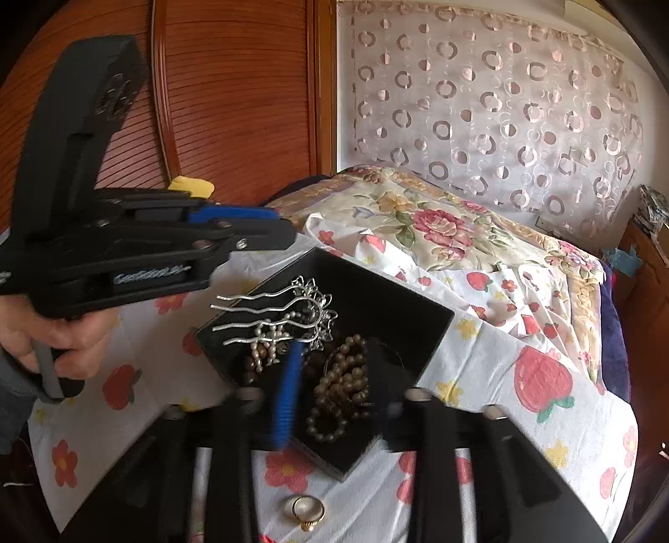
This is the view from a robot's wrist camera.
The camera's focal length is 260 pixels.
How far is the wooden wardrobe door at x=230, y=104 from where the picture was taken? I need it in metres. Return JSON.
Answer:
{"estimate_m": 0.698}
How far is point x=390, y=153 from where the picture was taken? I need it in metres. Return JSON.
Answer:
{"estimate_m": 1.835}
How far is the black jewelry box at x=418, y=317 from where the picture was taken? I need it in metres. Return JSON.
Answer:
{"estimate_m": 0.177}
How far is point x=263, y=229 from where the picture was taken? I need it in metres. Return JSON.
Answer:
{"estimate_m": 0.134}
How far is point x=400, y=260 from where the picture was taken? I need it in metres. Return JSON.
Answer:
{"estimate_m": 0.660}
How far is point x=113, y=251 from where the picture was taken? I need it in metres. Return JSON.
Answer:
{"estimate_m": 0.067}
